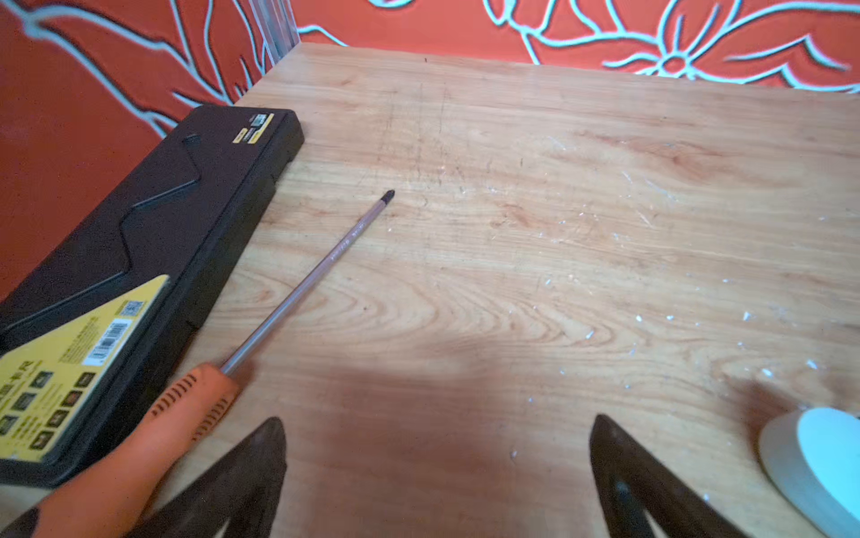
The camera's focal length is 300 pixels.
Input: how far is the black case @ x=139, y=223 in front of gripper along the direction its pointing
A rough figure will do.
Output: 11 centimeters or so.
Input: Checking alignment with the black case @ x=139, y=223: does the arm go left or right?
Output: I'd say left.
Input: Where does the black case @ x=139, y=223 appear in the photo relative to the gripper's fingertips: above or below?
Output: In the photo, the black case @ x=139, y=223 is above the gripper's fingertips.
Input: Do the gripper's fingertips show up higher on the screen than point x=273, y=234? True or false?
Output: False.
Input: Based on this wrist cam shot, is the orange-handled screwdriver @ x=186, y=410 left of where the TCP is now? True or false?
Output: True
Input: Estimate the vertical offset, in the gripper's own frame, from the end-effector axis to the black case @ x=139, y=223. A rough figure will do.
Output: The up/down move of the end effector in its own frame that lines it up with the black case @ x=139, y=223 is 2 centimeters up.
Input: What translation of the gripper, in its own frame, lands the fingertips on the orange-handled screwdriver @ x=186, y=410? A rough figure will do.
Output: The gripper should go 11 centimeters to the left, 2 centimeters down and 2 centimeters forward.
